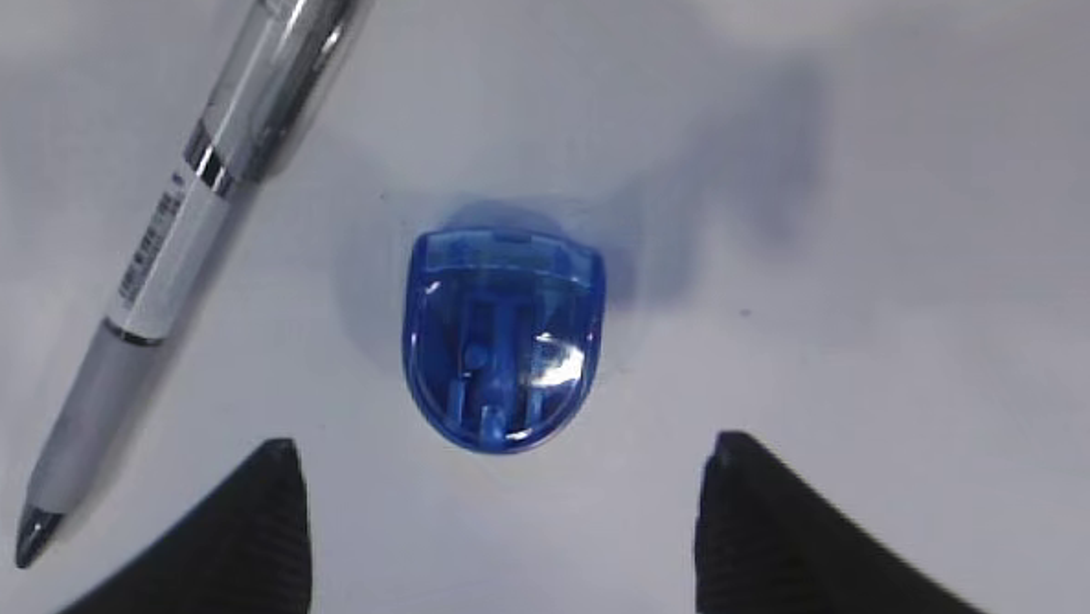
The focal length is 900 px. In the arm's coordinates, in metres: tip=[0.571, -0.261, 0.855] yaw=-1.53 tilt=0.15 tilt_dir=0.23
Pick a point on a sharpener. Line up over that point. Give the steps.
Sharpener: pixel (502, 337)
Spot straight below the gripper: (498, 343)
Offset right in the picture ≈ 0.001 m
Offset up in the picture ≈ 0.001 m
Picture right, in the arm's axes = (cos(yaw), sin(yaw)) = (cos(-1.53), sin(-1.53)) = (0.041, -0.999)
Picture up, in the arm's axes = (-sin(yaw), cos(yaw)) = (0.999, 0.041)
Move = offset right × picture right + offset up × picture up = 0.001 × (0.041, -0.999) + 0.001 × (0.999, 0.041) = (0.001, -0.001) m
Goal = tip + move = (0.571, -0.261) + (0.001, -0.001) = (0.572, -0.262) m
Length of the move = √(0.001² + (-0.001)²) = 0.001 m
Lined up already (within 0.02 m)? 0.001 < 0.02, so yes
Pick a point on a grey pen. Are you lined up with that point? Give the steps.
Grey pen: pixel (210, 217)
Spot straight below the gripper: (498, 343)
Offset right in the picture ≈ -0.053 m
Offset up in the picture ≈ 0.021 m
Picture right, in the arm's axes = (cos(yaw), sin(yaw)) = (cos(-1.53), sin(-1.53)) = (0.041, -0.999)
Picture up, in the arm's axes = (-sin(yaw), cos(yaw)) = (0.999, 0.041)
Move = offset right × picture right + offset up × picture up = -0.053 × (0.041, -0.999) + 0.021 × (0.999, 0.041) = (0.019, 0.054) m
Goal = tip + move = (0.571, -0.261) + (0.019, 0.054) = (0.590, -0.207) m
Length of the move = √(0.019² + 0.054²) = 0.057 m
Lined up (within 0.02 m)? 0.057 ≥ 0.02, so no
